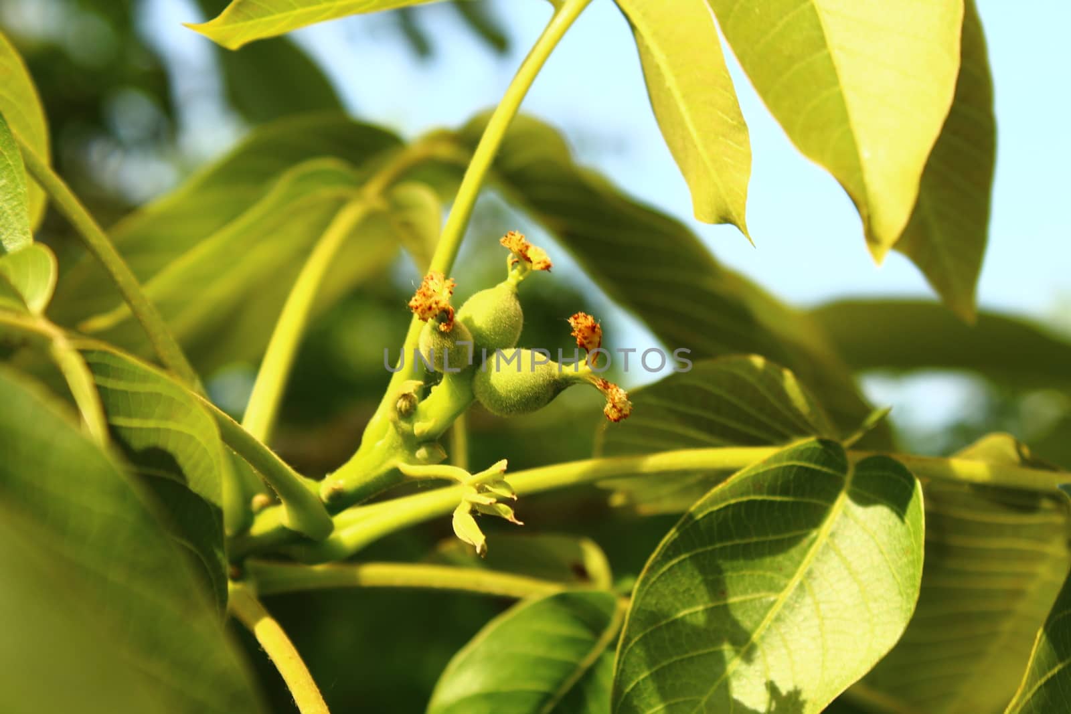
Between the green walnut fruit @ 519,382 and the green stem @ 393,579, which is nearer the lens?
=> The green walnut fruit is nearer the lens.
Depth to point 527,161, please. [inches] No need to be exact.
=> Depth: 12 inches.
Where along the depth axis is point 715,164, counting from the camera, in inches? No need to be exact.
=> Roughly 7 inches from the viewpoint.
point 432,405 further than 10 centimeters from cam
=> yes
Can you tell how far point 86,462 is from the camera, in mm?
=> Somewhere near 136 millimeters.
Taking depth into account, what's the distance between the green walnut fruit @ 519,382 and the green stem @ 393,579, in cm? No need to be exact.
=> Roughly 4 centimeters in a straight line.
